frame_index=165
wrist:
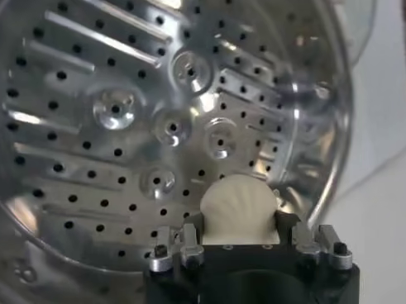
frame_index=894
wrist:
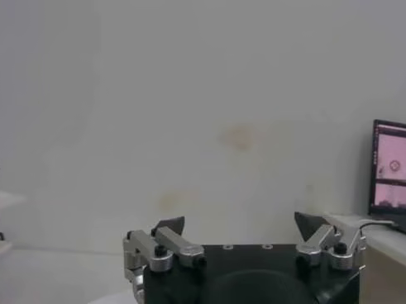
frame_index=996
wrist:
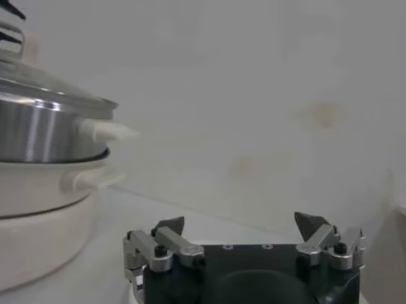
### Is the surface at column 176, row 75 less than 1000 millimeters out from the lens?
Yes.

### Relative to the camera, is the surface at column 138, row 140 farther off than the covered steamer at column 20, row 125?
Yes.

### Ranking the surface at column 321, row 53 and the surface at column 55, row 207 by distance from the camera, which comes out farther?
The surface at column 321, row 53.

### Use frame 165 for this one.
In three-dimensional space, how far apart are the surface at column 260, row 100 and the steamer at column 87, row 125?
About 165 millimeters.

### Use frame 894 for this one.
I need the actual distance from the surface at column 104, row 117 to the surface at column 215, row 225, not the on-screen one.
About 384 millimeters.

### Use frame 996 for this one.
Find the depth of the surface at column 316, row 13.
About 628 millimeters.

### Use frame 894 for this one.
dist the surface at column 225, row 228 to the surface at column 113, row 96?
About 431 millimeters.

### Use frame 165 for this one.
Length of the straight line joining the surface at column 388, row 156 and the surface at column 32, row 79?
About 706 millimeters.

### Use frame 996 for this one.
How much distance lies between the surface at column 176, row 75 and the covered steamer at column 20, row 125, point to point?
About 469 millimeters.

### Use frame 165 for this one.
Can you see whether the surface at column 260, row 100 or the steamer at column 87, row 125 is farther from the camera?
The surface at column 260, row 100.

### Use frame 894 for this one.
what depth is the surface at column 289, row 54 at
About 700 millimeters.

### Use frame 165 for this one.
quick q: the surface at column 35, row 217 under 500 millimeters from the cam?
Yes.

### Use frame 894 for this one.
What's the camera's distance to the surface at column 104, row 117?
About 692 millimeters.

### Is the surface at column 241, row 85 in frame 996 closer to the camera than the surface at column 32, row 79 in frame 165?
No.

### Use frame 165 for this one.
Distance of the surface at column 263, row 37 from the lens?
About 270 millimeters.

